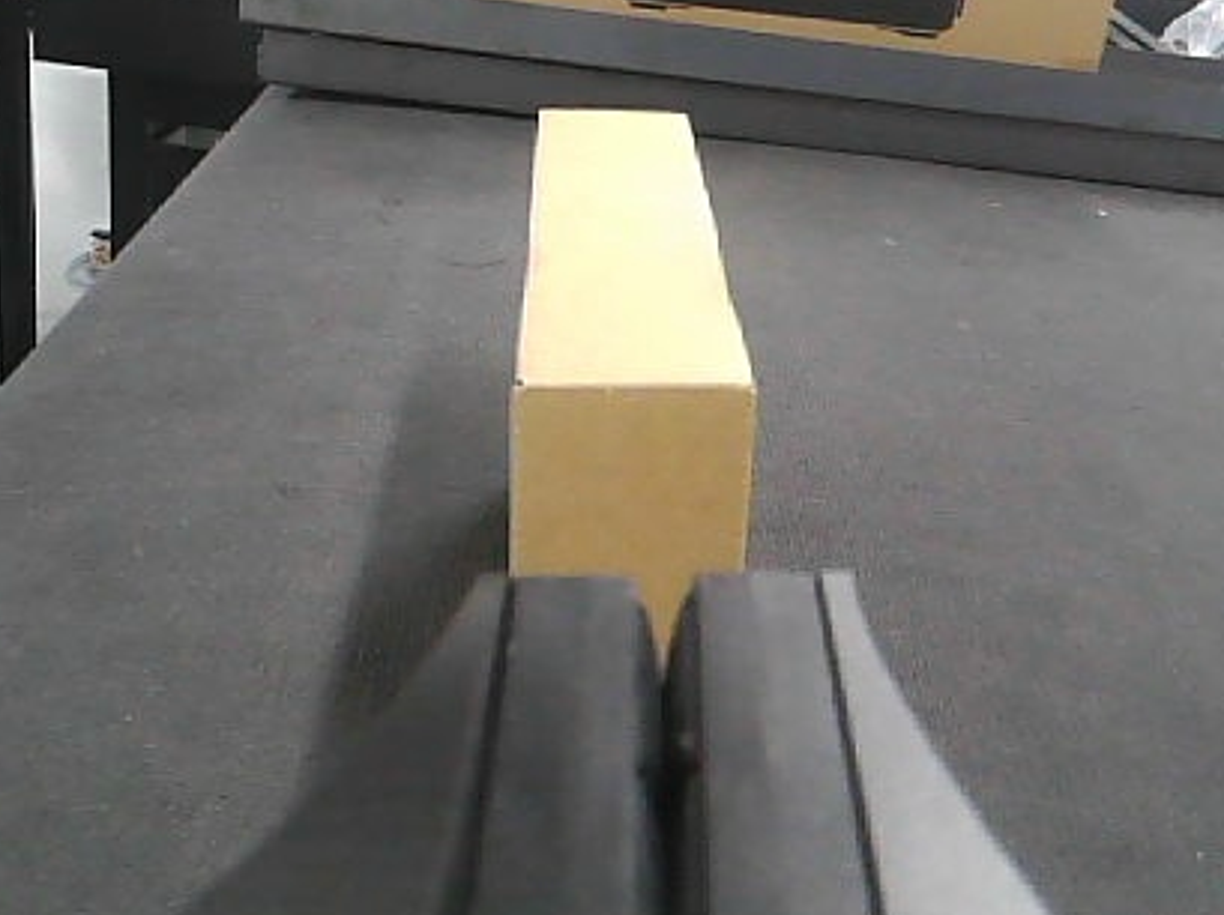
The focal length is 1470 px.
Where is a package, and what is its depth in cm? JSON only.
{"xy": [626, 330], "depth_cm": 35.0}
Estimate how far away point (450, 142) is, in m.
0.952
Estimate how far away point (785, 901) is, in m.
0.077
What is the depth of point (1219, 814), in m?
0.439
